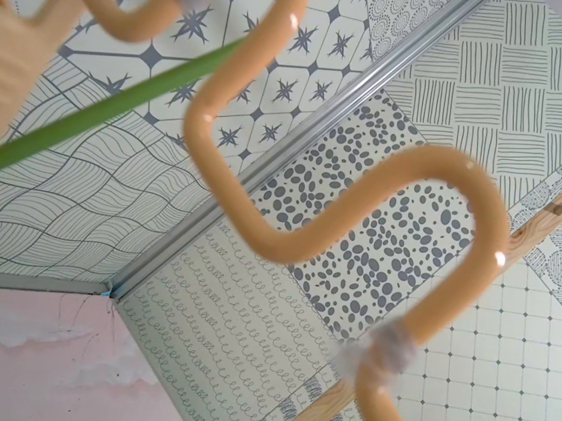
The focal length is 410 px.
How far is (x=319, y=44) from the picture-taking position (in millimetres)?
642

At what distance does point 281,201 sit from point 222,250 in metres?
0.139

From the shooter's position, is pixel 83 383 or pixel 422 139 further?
pixel 422 139

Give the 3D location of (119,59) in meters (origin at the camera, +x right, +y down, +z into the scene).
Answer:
(-0.154, -0.140, 0.481)

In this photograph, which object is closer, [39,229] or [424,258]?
[39,229]

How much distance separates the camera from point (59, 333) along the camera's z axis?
1.983 feet

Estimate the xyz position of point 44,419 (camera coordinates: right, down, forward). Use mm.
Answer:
(-248, 216, 489)

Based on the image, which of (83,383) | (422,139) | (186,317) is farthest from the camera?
(186,317)

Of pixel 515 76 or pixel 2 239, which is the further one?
pixel 515 76

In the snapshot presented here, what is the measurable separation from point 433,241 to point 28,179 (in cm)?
56.7

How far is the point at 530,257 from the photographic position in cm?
62.3

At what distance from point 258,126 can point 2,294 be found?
40.0cm

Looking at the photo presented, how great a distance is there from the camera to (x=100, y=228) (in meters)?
0.680

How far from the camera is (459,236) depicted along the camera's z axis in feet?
2.202

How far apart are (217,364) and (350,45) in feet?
1.859

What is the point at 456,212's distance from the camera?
683 millimetres

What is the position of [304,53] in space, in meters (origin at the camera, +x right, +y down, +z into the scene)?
(0.042, -0.214, 0.635)

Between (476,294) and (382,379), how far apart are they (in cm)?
2.6

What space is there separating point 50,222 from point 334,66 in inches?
18.30

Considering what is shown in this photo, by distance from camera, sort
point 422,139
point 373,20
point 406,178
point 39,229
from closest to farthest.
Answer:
point 406,178 < point 39,229 < point 373,20 < point 422,139

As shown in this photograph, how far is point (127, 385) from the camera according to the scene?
0.630 m

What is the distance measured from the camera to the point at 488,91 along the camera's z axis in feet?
2.344

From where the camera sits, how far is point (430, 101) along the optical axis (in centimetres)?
74.6
